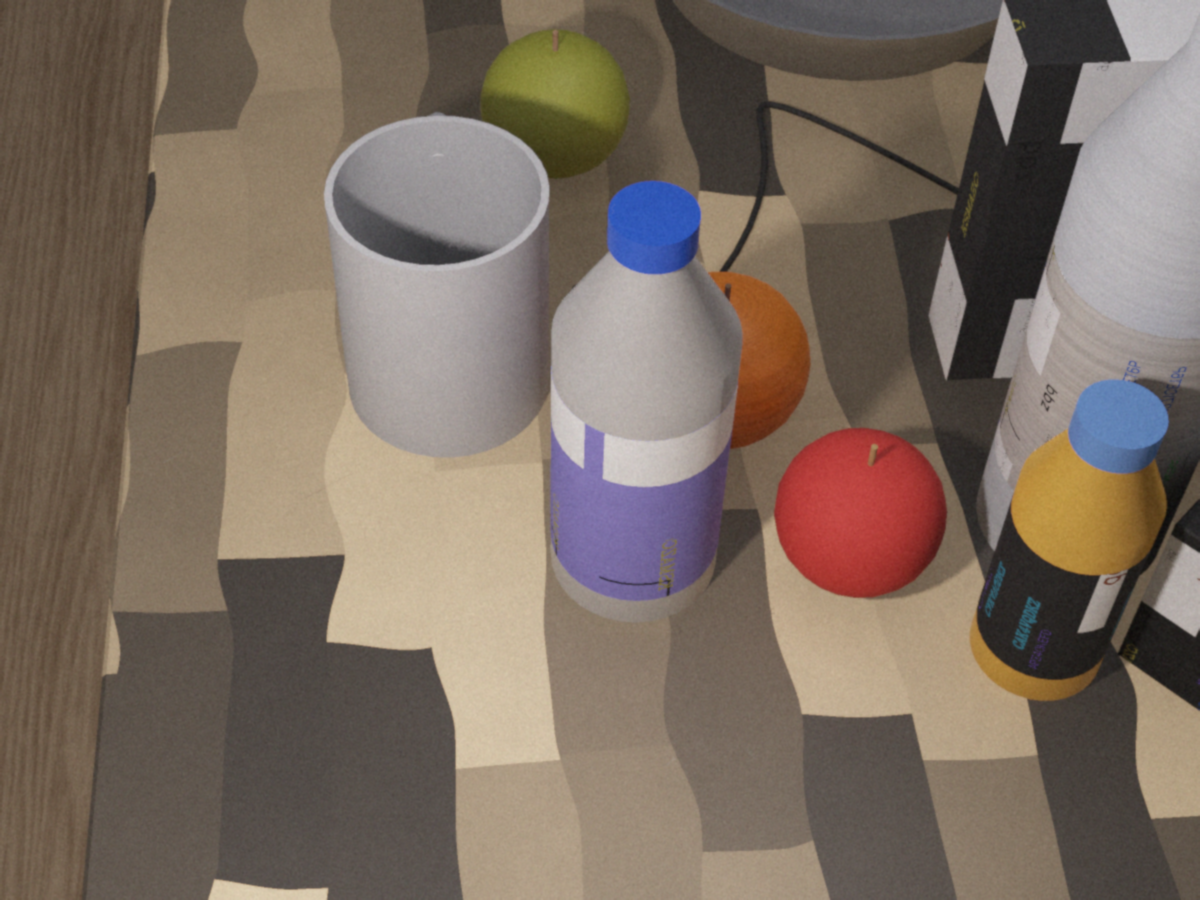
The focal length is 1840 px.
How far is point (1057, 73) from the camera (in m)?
0.671
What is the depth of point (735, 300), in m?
0.736
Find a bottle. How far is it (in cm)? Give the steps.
Position in the image: (1073, 545)
Endpoints: (1008, 510), (1142, 567)
Span in pixels = √((1142 − 1008)² + (567 − 510)²) = 146 px
True span ≈ 4.9 cm
Distance = focal length × true span ÷ span in pixels = 1840 × 4.9 ÷ 146 = 61.8 cm
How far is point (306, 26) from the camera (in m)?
0.945
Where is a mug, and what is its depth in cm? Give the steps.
Position in the image: (449, 323)
Endpoints: (426, 117), (469, 454)
Span in pixels = √((469 − 426)² + (454 − 117)²) = 340 px
True span ≈ 13.9 cm
Distance = focal length × true span ÷ span in pixels = 1840 × 13.9 ÷ 340 = 75.2 cm
